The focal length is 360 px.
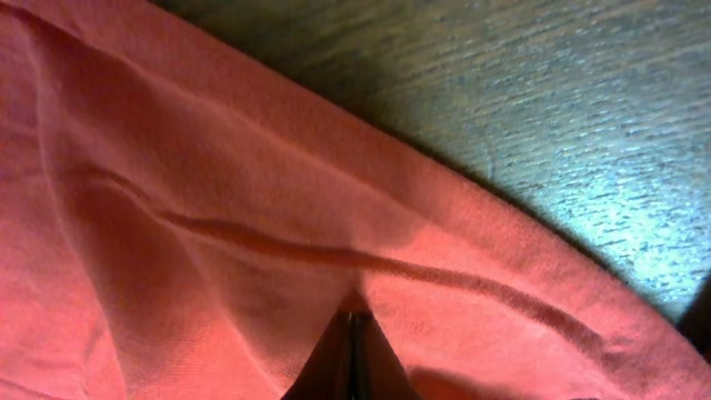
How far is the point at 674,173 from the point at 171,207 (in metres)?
0.106

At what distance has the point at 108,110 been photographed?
76 millimetres

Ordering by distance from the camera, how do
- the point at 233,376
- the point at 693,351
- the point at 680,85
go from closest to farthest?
the point at 680,85 < the point at 693,351 < the point at 233,376

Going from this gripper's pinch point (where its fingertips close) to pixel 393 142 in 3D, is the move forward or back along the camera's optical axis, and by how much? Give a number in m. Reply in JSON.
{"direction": "back", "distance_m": 0.022}

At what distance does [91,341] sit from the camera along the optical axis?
112 millimetres

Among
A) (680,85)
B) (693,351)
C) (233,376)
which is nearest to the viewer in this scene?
(680,85)

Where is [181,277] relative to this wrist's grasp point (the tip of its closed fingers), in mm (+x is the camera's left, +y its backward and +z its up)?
(45, -1, 14)

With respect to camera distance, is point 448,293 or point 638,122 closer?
point 638,122

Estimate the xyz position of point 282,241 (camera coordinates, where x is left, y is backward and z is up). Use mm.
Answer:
(17, -86, -10)

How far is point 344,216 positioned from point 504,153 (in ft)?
0.117

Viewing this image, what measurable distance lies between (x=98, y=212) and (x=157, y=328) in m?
0.037

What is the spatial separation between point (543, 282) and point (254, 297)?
0.070m

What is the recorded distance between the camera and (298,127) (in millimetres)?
73

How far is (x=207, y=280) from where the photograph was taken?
0.309 ft

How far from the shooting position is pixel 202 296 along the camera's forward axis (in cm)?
9.8

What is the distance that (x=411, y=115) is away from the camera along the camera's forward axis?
0.231 ft

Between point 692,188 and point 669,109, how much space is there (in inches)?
0.70

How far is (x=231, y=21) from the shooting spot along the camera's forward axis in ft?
0.222

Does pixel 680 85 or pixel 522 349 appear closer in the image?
pixel 680 85

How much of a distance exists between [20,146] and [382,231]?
0.088m

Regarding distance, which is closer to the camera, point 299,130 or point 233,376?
point 299,130

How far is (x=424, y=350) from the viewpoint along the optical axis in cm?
9.5

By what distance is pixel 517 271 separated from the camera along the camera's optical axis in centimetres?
8.0

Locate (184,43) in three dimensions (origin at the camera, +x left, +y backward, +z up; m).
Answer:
(0.033, -0.070, 0.030)

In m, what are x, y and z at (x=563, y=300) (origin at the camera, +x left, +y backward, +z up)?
(-0.049, -0.082, -0.023)

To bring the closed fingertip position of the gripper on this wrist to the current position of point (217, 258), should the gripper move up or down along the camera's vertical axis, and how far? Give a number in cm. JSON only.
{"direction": "up", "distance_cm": 2.0}

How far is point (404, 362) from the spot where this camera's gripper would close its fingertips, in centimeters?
1.8
